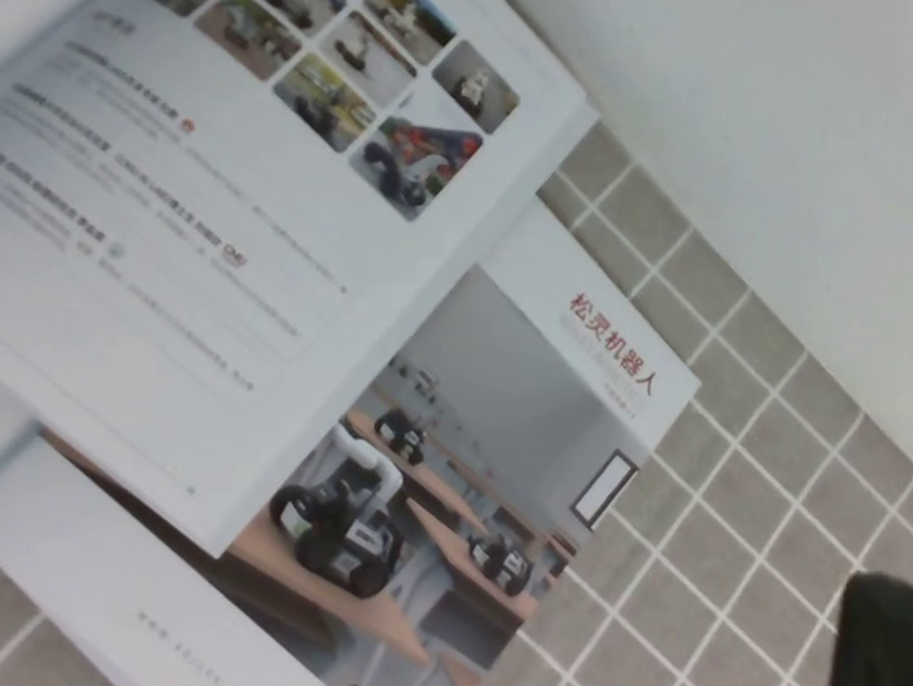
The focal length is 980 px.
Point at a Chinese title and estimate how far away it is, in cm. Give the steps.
Pixel: (612, 343)
Opposite edges: (574, 298), (652, 385)
Size in pixels = sqrt((652 - 574)**2 + (385 - 298)**2) = 117 px
True size ~ 6.3 cm
Depth = focal length * true size / size in pixels = 980 * 6.3 / 117 = 52.8 cm
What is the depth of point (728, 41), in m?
0.449
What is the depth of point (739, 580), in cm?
52.3
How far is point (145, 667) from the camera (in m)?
0.399
